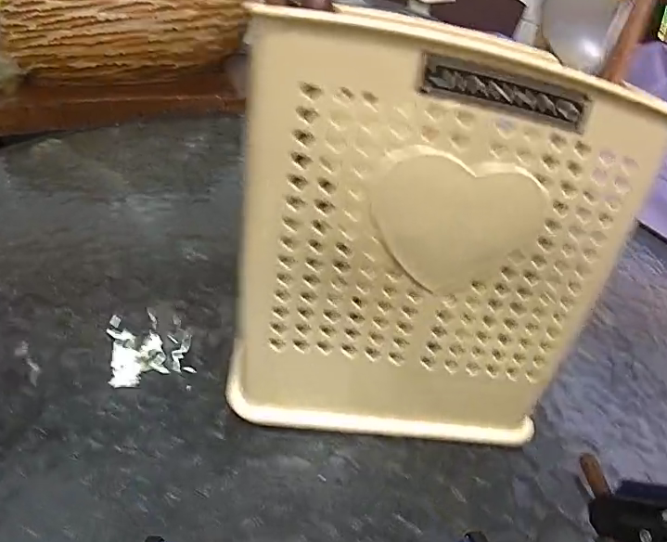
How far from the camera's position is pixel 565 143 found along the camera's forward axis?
0.536ft

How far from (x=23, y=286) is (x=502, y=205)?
252 mm

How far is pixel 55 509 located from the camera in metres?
0.170

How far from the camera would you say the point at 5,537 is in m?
0.155

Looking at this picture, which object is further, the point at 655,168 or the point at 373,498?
the point at 373,498

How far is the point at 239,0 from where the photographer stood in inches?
28.50

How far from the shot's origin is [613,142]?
162 mm

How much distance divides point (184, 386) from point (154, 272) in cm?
10.0

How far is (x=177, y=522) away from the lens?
0.577 feet

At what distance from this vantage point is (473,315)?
198mm

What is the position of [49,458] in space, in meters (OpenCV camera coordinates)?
(-0.109, 0.067, 0.189)

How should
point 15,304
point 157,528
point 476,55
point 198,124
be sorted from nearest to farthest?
point 476,55, point 157,528, point 15,304, point 198,124

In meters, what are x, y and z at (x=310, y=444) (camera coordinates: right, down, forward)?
(-0.009, 0.068, 0.219)

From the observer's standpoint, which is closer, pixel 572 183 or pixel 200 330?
pixel 572 183

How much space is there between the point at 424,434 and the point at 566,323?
0.075m

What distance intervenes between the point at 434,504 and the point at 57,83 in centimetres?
72.4

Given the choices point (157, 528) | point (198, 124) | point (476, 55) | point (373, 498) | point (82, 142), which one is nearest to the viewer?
point (476, 55)

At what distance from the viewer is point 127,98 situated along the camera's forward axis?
2.114ft

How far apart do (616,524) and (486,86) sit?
0.531ft

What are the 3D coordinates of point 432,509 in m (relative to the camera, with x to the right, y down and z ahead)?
(0.038, 0.089, 0.199)

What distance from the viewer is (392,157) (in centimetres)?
16.7

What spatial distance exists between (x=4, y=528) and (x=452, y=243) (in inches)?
7.11

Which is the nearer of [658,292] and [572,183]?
[572,183]
